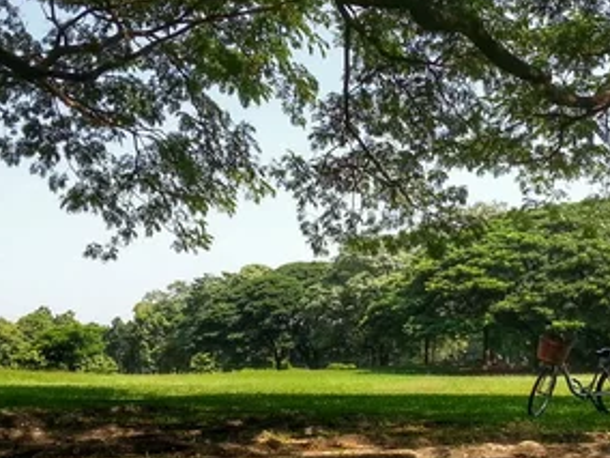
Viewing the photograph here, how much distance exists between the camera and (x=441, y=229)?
14.8m

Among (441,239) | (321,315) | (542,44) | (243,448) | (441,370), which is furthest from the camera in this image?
(321,315)

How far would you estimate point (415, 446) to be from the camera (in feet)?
29.8

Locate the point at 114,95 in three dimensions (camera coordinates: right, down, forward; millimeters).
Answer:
(-2867, -2007, 14777)

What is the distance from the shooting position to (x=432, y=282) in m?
52.6

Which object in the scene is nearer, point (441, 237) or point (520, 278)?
point (441, 237)

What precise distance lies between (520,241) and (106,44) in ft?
143

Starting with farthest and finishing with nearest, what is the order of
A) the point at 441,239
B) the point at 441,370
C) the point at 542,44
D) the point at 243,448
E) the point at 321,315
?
the point at 321,315, the point at 441,370, the point at 441,239, the point at 542,44, the point at 243,448

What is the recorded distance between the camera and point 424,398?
17587mm

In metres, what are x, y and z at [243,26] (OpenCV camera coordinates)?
(-0.86, -2.88, 13.90)

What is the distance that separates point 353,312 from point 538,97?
53161mm

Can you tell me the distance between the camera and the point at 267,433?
34.0ft

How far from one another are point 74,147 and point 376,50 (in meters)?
5.32

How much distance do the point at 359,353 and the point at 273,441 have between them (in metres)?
59.7

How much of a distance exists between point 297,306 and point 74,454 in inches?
2430

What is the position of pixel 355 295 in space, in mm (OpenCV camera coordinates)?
(3422, 4496, 63635)

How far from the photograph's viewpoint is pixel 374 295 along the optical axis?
2418 inches

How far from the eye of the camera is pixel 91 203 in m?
15.6

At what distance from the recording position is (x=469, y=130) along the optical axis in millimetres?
13594

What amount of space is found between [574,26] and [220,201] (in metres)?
6.74

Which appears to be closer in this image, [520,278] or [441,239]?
[441,239]

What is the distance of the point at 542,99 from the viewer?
40.0 feet

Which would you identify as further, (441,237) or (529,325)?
(529,325)
